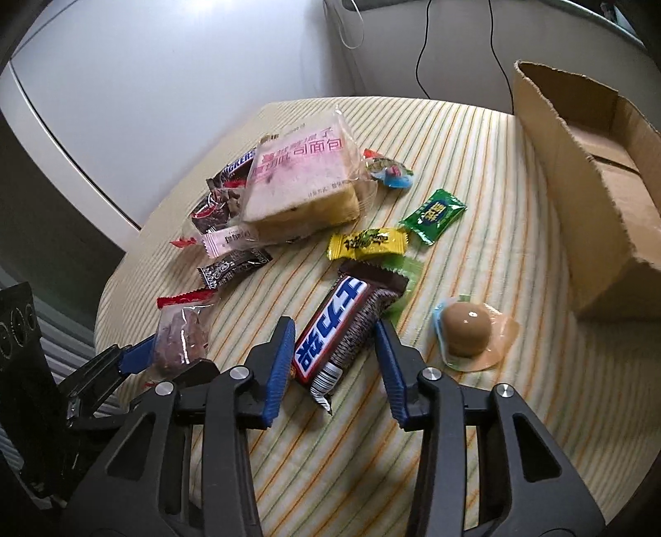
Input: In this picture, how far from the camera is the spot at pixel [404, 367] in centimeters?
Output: That's 8.1 centimeters.
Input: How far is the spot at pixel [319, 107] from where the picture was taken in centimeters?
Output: It's 29.8 centimeters away.
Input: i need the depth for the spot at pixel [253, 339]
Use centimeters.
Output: Somewhere near 14.7 centimeters.
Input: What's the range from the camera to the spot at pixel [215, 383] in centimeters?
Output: Around 6.7 centimeters.
